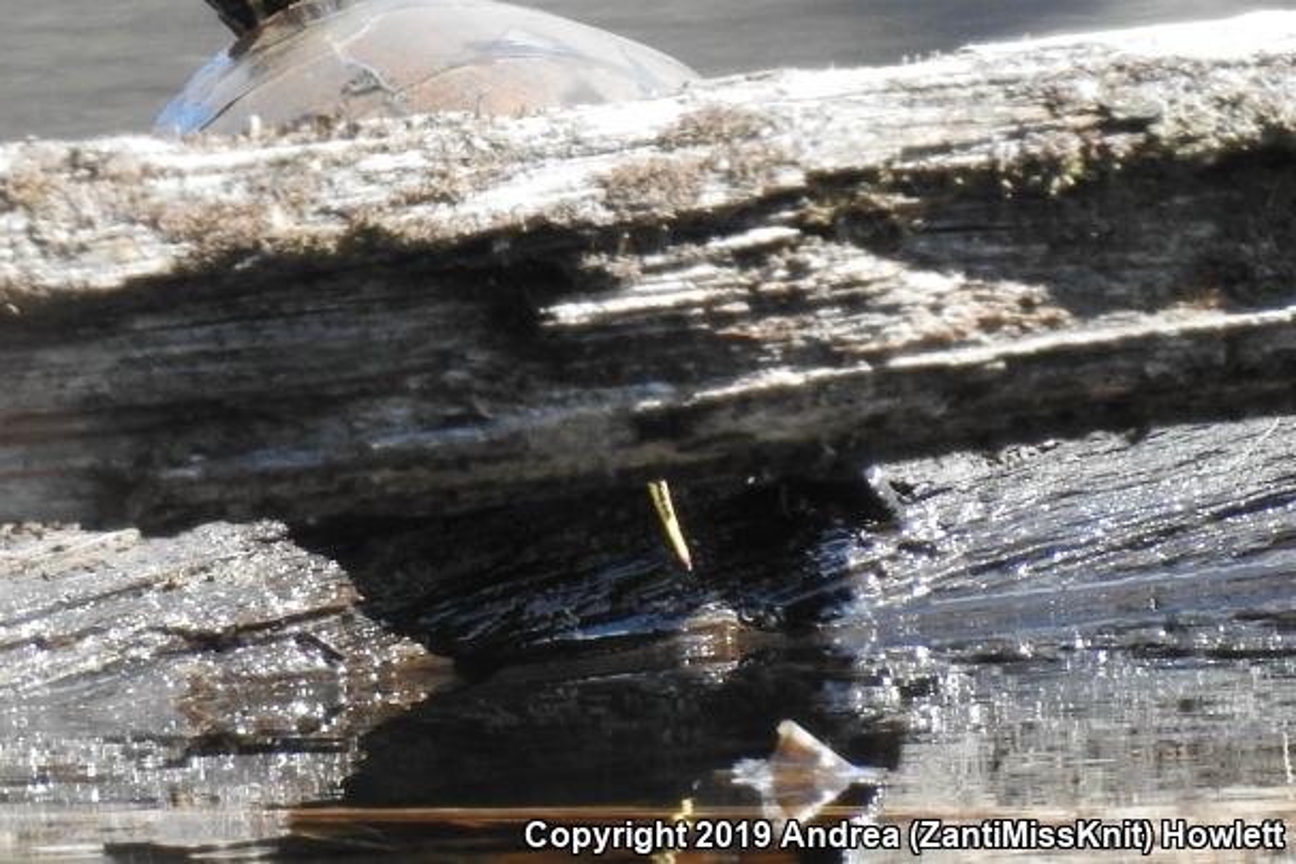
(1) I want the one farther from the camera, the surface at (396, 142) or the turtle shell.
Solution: The turtle shell
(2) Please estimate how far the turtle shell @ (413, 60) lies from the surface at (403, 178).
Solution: 17.4cm
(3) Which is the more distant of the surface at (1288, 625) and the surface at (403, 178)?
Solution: The surface at (1288, 625)
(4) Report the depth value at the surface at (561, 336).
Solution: 53.9cm
